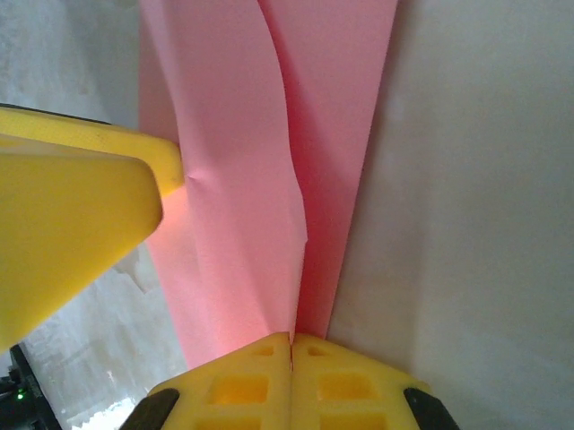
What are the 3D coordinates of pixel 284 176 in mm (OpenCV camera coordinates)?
(-1, -10, 84)

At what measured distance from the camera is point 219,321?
0.377ft

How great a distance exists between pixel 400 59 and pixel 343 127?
0.66 inches

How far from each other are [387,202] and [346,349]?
0.116 ft

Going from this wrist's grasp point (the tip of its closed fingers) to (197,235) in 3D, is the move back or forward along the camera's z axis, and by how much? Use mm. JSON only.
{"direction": "forward", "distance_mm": 20}

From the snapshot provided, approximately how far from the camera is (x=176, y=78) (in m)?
0.11

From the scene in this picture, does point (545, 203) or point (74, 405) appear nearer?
point (545, 203)

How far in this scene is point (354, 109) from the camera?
0.07m

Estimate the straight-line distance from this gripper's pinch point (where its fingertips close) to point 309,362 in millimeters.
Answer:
21

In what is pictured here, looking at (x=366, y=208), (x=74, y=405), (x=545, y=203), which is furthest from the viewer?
(x=74, y=405)

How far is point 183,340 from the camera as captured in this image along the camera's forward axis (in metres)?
0.14

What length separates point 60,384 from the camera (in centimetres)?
33.4

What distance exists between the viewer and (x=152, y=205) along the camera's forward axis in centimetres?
7.6

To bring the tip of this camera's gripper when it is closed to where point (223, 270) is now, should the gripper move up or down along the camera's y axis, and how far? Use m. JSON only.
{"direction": "up", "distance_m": 0.019}

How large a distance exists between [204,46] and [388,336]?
8.8 cm

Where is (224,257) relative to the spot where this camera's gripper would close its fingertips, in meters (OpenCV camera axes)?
(-0.020, -0.024, 0.014)

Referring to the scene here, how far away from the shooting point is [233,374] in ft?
0.23

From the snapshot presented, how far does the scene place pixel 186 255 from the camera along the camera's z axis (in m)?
0.12

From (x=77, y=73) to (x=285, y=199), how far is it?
14.0 centimetres

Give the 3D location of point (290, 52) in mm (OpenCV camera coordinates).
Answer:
(1, -37, 78)

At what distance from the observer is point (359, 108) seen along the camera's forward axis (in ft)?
0.23

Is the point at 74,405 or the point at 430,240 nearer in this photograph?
the point at 430,240

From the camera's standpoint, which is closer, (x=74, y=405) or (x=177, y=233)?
(x=177, y=233)

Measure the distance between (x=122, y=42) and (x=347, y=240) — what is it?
0.11 meters

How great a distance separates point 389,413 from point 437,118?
0.05 m

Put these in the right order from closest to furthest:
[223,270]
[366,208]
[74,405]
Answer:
[366,208] → [223,270] → [74,405]

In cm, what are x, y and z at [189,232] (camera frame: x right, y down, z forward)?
(-3.4, 0.5, 12.1)
